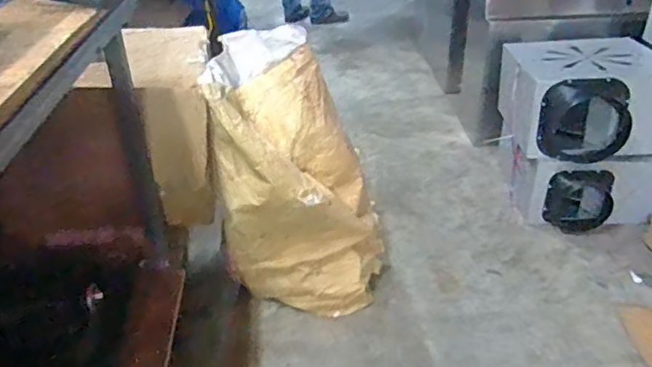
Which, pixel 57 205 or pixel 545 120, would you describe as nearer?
pixel 57 205

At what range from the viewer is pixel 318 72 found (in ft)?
3.918

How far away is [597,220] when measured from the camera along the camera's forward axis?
1.566 meters

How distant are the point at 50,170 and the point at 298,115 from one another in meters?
0.520

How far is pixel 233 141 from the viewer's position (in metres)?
1.088

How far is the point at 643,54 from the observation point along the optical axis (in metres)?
1.592

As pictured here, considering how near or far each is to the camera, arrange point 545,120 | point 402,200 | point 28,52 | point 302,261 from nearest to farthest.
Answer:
point 28,52 → point 302,261 → point 545,120 → point 402,200

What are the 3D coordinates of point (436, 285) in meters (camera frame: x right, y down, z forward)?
(0.286, 0.266, 1.419)

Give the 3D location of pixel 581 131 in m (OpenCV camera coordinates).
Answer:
(0.717, -0.146, 1.536)

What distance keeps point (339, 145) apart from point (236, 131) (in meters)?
0.310

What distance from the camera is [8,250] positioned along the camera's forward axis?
41.17 inches

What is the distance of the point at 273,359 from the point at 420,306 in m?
0.401

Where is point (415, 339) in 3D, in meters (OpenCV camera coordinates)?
(0.205, 0.358, 1.254)

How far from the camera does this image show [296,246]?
128.5cm

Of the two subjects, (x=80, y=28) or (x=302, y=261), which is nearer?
(x=80, y=28)

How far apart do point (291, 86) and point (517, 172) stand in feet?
2.543

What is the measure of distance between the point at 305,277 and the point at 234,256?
0.178m

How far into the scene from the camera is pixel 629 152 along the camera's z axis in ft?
5.064

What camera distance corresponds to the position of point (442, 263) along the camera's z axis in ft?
4.801

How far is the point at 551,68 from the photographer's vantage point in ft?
5.151

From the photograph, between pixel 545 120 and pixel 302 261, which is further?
pixel 545 120

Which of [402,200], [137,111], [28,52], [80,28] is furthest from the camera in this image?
[402,200]

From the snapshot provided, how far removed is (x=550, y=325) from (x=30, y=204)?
1178mm
